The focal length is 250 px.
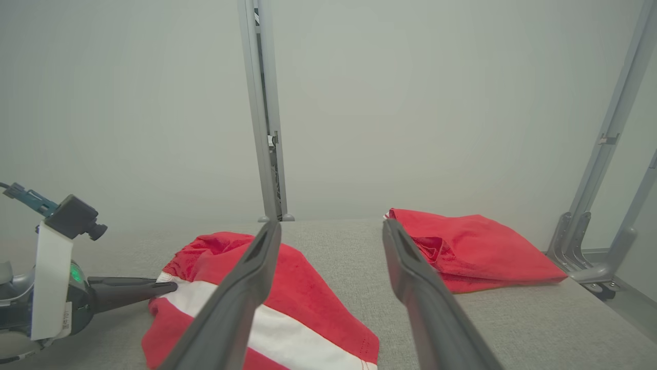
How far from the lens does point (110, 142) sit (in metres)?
0.676

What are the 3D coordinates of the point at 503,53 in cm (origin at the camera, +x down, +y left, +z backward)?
(-40.1, -46.1, -64.5)

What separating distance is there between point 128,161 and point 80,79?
22.4 cm

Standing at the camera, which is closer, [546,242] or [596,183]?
[596,183]

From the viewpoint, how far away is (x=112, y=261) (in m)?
0.368

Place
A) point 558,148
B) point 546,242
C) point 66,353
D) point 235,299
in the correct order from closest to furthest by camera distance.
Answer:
point 235,299
point 66,353
point 558,148
point 546,242

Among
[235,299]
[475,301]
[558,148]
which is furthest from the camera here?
[558,148]

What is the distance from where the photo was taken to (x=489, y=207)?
2.727 feet

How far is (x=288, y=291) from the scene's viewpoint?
292mm

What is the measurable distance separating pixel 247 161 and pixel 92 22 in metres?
0.472

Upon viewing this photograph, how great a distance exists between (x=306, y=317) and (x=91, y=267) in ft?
1.077

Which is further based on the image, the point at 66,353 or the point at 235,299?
the point at 66,353

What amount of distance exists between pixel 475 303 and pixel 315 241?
0.802 feet

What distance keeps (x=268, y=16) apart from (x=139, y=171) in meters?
0.546

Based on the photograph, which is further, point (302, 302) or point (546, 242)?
point (546, 242)

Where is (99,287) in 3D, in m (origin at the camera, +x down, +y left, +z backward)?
(0.081, 0.227, -0.244)

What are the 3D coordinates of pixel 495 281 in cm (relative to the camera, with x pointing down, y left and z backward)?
(9.9, -21.8, -32.5)

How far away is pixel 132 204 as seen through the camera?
75.3 cm

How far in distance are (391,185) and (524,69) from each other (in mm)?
468

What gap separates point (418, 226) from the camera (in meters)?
0.404

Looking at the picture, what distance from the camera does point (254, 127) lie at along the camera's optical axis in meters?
0.694

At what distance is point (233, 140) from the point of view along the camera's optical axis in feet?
2.305

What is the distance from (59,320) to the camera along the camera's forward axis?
19.2 cm
